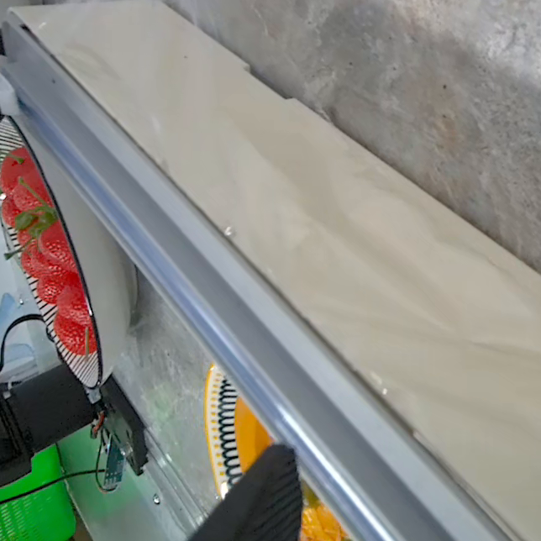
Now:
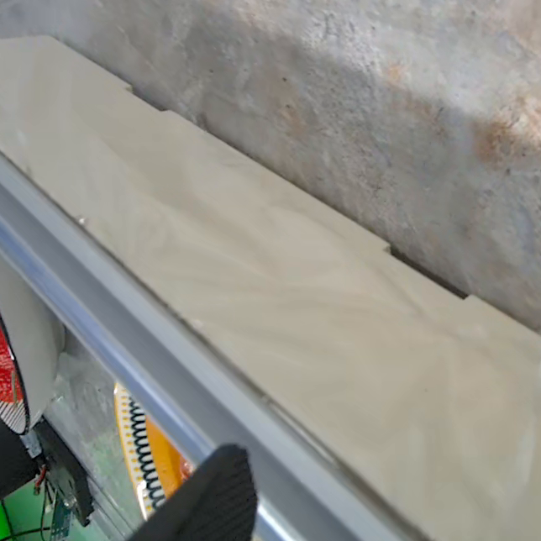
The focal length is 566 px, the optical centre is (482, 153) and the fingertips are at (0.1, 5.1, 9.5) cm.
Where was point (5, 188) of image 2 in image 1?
[135, 176]
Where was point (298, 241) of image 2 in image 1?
[479, 289]
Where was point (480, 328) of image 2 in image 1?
out of view
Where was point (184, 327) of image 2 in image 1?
[353, 377]
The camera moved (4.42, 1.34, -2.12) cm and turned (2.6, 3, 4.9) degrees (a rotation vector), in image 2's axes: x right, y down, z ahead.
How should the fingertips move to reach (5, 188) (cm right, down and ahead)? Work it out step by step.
In image 1: (135, 176)
Lens distortion: small
Without the rotation = (135, 176) rotated by (-2.6, -3, -4.9) degrees = (96, 235)
Shift in x = 96 - 5 = 91 px
Pixels from centre = 96 - 482 = -386 px
Depth = (focal length * move right - pixels from centre * move ahead) / shift = (566 * 4.42 - (-386) * (-2.12)) / 91 = (2501.72 - 818.32) / 91 = 1683.4 / 91 = 18.5 cm
Right of the camera = (x - centre x) * depth / focal length = (5 - 482) * 18.5 / 566 = -15.6 cm
Down from the camera = (y - centre y) * depth / focal length = (188 - 153) * 18.5 / 566 = 1.1 cm
Offset = (right, down, depth) - fingertips = (-15.6, 1.1, 18.5) - (0.1, 5.1, 9.5) = (-15.7, -4.0, 9.0) cm
Is that point where the fingertips would close? no
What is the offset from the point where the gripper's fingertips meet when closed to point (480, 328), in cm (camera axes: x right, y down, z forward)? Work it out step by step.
In image 1: out of view, so can't triangulate
Depth: about 15.0 cm
Right of the camera: about 0.0 cm
Down from the camera: about 4.3 cm
Offset = (right, down, depth) - fingertips = (0.0, 4.3, 15.0) - (0.1, 5.1, 9.5) = (-0.1, -0.8, 5.5) cm
Is that point where the fingertips would close? no
